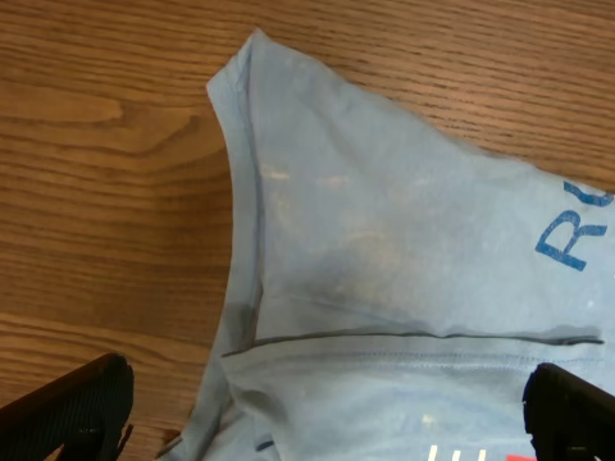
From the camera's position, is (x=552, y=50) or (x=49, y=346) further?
(x=49, y=346)

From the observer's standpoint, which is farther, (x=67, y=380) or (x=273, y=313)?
(x=273, y=313)

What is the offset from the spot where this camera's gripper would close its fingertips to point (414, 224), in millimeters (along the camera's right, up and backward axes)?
(50, 37, -117)

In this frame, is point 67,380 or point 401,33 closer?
point 67,380

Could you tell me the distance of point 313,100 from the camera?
21.0 cm

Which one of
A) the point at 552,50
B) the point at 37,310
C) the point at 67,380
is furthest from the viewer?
the point at 37,310

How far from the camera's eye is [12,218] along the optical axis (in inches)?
8.98

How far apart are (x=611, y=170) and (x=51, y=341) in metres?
0.317

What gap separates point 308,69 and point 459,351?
0.163m

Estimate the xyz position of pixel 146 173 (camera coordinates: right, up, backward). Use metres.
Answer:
(-0.083, 0.029, -0.221)

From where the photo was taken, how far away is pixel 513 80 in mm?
204

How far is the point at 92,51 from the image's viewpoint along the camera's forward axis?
0.698 ft

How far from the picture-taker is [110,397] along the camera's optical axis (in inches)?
3.52

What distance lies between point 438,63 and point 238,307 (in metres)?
0.164

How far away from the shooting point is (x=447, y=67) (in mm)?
205

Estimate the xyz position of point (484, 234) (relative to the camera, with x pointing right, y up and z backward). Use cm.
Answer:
(9.2, -0.2, -20.9)

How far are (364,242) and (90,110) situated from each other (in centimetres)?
15.6

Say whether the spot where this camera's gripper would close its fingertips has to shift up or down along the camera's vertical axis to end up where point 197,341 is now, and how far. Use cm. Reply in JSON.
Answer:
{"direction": "down", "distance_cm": 2.7}

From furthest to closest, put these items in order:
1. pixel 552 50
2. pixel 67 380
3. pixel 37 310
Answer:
pixel 37 310 > pixel 552 50 > pixel 67 380

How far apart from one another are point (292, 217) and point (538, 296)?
13.6cm

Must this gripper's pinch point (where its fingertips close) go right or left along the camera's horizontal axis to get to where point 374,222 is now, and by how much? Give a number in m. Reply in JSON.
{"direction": "right", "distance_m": 0.030}

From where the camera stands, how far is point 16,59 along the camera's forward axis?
215 mm

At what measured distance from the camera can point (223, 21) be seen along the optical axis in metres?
0.207

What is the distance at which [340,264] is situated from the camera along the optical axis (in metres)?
0.222

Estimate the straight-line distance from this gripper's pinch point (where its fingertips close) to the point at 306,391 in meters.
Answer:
0.150

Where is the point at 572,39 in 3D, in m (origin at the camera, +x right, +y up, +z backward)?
(0.133, 0.096, -0.199)

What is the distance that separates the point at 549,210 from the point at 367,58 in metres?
0.121
